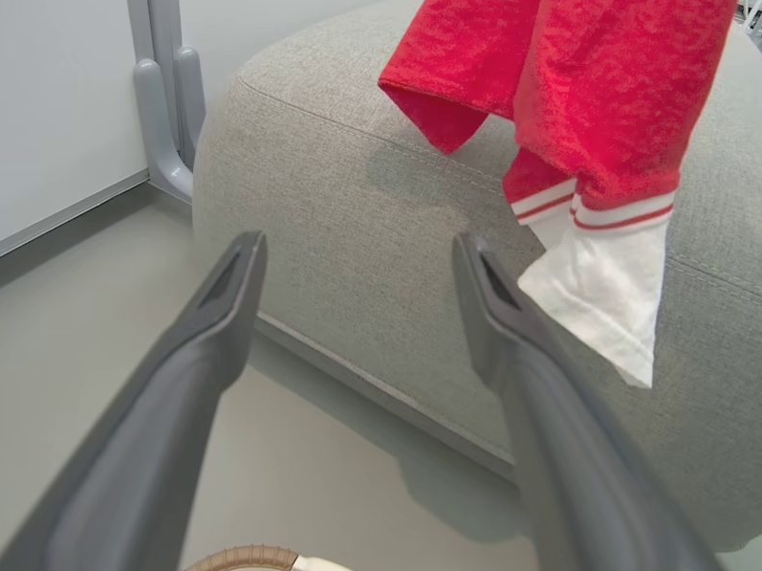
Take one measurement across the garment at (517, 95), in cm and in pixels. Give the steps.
True size ≈ 15.3 cm
Opposite edges: (387, 65), (689, 135)
Apparent size = √((689 - 387)² + (135 - 65)²) = 310 px
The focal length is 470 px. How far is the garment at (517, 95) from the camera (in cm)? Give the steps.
Depth = focal length · true size / apparent size = 470 · 15.3 / 310 = 23.2 cm
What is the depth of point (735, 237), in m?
0.267
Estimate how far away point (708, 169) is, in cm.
29.8
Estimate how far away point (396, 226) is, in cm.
32.2
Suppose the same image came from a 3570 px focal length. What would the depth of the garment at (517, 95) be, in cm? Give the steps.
Depth = focal length · true size / apparent size = 3570 · 15.3 / 310 = 176.2 cm
